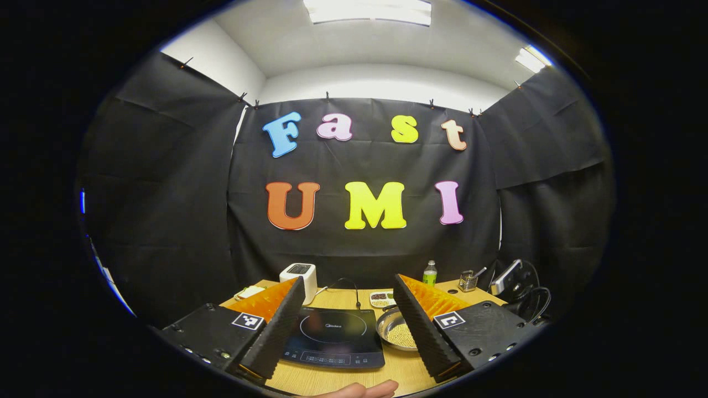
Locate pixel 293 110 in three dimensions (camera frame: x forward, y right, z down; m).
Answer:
(1.057, -0.423, -0.748)

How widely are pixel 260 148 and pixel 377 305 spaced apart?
1167mm

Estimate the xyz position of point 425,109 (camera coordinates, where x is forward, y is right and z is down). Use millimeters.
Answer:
(1064, 542, -780)

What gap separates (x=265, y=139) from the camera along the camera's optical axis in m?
0.997

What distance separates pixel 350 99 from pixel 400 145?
550 millimetres

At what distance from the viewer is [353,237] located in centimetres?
92.8

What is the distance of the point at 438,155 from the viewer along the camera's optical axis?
0.994 m

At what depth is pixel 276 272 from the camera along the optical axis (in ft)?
2.774

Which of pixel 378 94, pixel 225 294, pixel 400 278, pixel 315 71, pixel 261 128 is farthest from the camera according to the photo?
pixel 315 71

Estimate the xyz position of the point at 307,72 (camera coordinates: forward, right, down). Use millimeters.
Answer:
(1478, -521, -1716)

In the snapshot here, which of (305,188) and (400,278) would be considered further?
(305,188)

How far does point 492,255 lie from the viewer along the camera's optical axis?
798mm

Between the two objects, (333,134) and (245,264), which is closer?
(245,264)

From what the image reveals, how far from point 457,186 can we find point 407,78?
1.253 m

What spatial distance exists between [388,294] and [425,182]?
2.350 ft

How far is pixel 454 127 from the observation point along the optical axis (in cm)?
102.0

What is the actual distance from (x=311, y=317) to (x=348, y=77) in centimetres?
204.0

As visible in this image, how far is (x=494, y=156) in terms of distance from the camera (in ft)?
2.954

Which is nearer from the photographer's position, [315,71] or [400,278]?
[400,278]

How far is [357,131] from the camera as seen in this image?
41.00 inches

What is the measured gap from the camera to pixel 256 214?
897mm

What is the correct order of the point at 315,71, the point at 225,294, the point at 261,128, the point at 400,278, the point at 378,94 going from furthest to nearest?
the point at 315,71, the point at 378,94, the point at 261,128, the point at 225,294, the point at 400,278

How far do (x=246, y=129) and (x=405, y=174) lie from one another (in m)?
1.137
